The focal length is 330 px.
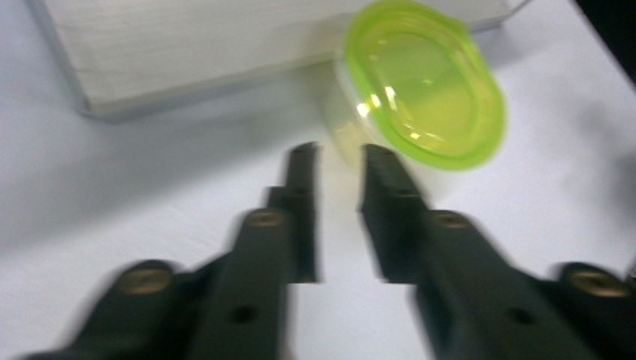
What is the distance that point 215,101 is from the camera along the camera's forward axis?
18.8 cm

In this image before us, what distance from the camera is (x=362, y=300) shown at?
0.614ft

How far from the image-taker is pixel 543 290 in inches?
2.41

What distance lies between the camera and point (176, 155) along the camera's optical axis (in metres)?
0.17

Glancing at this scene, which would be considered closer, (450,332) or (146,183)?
(450,332)

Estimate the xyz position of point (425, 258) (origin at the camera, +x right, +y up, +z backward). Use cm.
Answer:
(2.3, -1.7, -7.1)

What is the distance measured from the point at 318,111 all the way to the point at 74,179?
0.14m

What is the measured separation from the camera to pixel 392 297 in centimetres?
19.6

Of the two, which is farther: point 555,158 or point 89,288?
point 555,158

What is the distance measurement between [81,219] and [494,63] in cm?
36.3

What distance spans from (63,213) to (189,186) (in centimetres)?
5.3

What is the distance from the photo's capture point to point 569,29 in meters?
0.43

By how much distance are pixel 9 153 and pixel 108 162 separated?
3.7 cm

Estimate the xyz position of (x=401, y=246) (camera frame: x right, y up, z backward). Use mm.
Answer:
(21, -17, -83)

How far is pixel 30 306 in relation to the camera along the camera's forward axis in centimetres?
12.7

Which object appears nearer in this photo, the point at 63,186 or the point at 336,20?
the point at 63,186

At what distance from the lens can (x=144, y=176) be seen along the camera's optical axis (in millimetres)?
160

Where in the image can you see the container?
(419, 83)
